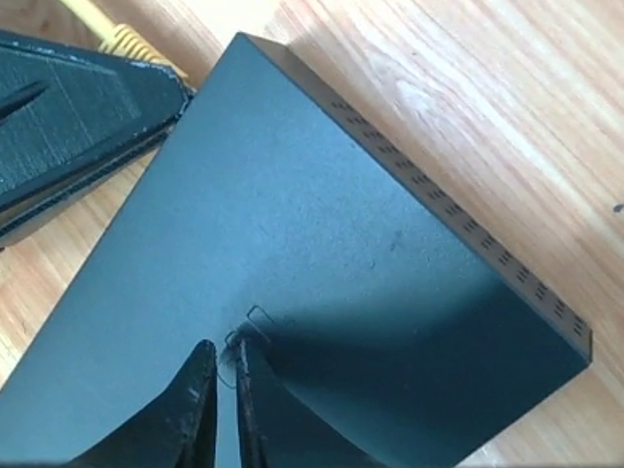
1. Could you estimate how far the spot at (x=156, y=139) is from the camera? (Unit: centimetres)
15.5 centimetres
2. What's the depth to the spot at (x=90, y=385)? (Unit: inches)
6.6 inches
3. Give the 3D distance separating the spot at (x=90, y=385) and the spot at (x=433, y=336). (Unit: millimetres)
97 millimetres
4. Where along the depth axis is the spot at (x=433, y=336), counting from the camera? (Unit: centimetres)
12.9 centimetres
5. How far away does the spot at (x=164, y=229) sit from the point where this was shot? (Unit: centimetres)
15.1 centimetres
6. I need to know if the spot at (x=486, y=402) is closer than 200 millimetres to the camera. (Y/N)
Y
